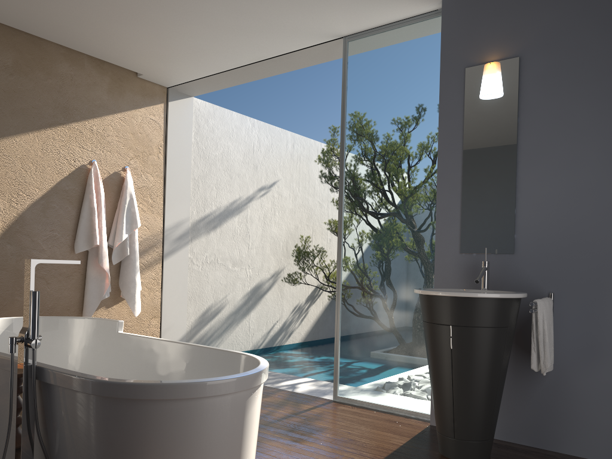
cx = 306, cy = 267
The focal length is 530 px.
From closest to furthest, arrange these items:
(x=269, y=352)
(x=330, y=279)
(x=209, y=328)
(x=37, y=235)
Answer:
(x=37, y=235) → (x=209, y=328) → (x=269, y=352) → (x=330, y=279)

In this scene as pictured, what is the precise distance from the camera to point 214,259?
20.8ft

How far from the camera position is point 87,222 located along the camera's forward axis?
4952 millimetres

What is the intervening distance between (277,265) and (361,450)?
4321mm

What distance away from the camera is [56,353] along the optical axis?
3.50 metres

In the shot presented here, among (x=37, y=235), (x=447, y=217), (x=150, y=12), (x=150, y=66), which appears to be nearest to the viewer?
(x=447, y=217)

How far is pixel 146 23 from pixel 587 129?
333 cm

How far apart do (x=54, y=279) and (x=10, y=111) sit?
148cm

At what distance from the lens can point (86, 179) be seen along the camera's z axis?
501 centimetres

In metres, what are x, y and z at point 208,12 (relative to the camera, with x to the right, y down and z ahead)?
(-0.73, -1.93, 4.00)

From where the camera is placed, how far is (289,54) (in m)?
4.74

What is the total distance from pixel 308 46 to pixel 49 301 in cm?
323

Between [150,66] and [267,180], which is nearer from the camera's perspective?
[150,66]

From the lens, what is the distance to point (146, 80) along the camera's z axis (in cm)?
553

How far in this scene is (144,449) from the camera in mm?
1993

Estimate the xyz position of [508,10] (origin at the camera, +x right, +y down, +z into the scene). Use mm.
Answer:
(1325, -1681, 3452)

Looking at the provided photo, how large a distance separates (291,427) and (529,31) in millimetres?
3008

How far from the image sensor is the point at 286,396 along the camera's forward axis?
175 inches

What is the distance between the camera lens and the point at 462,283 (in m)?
3.61

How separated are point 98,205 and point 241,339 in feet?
8.42

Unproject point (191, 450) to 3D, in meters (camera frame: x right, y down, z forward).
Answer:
(-0.44, 0.70, 2.03)

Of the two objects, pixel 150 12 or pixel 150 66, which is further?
pixel 150 66

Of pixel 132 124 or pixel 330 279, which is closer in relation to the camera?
pixel 132 124
